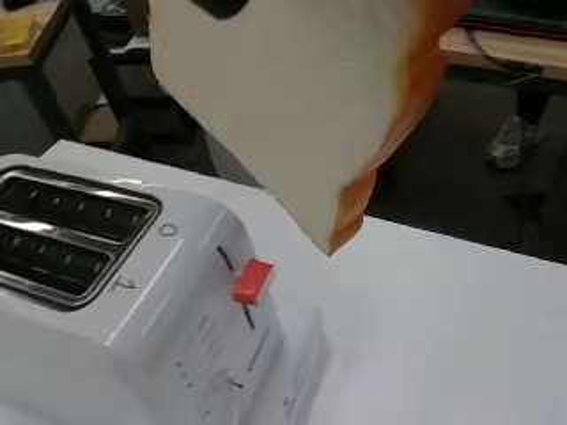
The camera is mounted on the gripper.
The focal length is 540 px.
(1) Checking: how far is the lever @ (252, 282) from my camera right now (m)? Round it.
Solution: Approx. 0.39 metres
